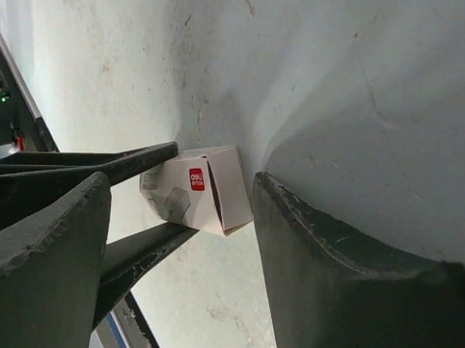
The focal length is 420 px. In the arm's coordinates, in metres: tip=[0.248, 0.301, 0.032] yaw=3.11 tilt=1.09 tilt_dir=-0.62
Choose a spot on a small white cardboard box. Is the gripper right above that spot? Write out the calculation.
Small white cardboard box: pixel (194, 188)
Spot straight below the gripper: (200, 172)
Offset right in the picture ~ -0.005 m
Offset up in the picture ~ -0.009 m
Picture right, in the arm's axes = (cos(yaw), sin(yaw)) = (cos(3.11), sin(3.11)) = (-1.000, 0.032)
Picture up, in the arm's axes = (-sin(yaw), cos(yaw)) = (-0.032, -1.000)
Move = offset right * picture right + offset up * picture up = -0.005 * (-1.000, 0.032) + (-0.009) * (-0.032, -1.000) = (0.005, 0.009) m
Goal = tip + move = (0.248, 0.301) + (0.005, 0.009) = (0.253, 0.310) m
Distance to move = sqrt(0.005**2 + 0.009**2) = 0.010 m
Lined up (within 0.02 m)? 0.010 < 0.02, so yes
